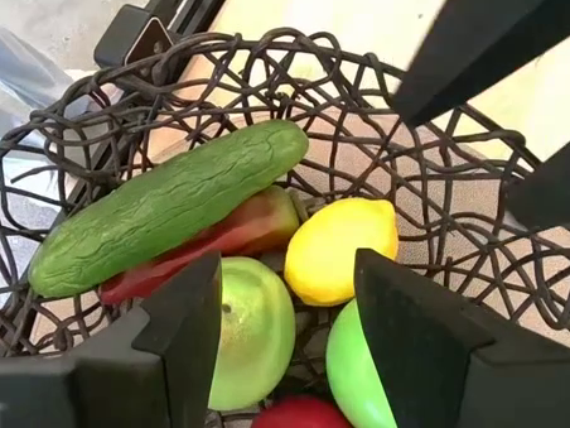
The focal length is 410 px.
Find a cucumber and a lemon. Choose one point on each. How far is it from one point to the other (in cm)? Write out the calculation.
Cucumber: at (180, 196), depth: about 20.7 cm
Lemon: at (351, 225), depth: about 20.1 cm
Gap across the image: about 8.6 cm
Depth gap = 20.7 - 20.1 = 0.6 cm
Total distance = sqrt(gap across the image^2 + depth gap^2) = sqrt(8.6^2 + 0.6^2) = 8.6 cm
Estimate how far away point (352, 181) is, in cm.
24.5
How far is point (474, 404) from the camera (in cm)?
5.8
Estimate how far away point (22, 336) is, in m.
0.233
